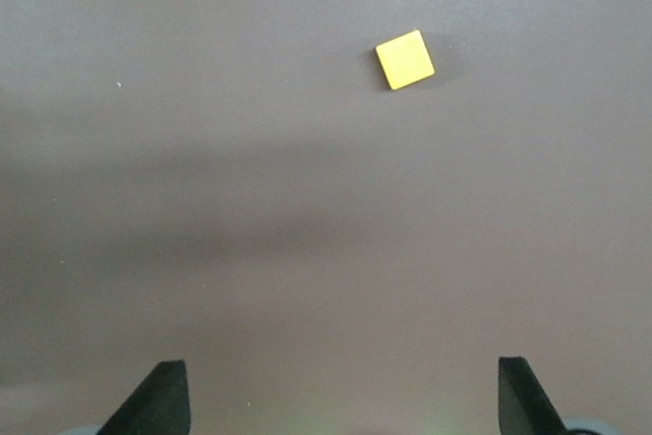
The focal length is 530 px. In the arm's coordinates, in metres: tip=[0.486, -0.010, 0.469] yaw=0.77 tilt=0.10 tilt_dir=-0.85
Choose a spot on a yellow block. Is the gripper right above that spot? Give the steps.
Yellow block: pixel (404, 56)
Going straight down, the gripper lands at: (367, 140)
Error right in the image ≈ 0.042 m
Error up in the image ≈ 0.097 m
Image right, in the arm's axes = (cos(yaw), sin(yaw)) = (cos(0.77), sin(0.77)) = (0.718, 0.696)
Image up, in the arm's axes = (-sin(yaw), cos(yaw)) = (-0.696, 0.718)
Move = error right · image right + error up · image up = 0.042 · (0.718, 0.696) + 0.097 · (-0.696, 0.718) = (-0.037, 0.099) m
New position = tip + move = (0.486, -0.010) + (-0.037, 0.099) = (0.449, 0.089) m
Length of the move = √((-0.037)² + 0.099²) = 0.106 m
Lined up (within 0.02 m)? 0.106 ≥ 0.02, so no
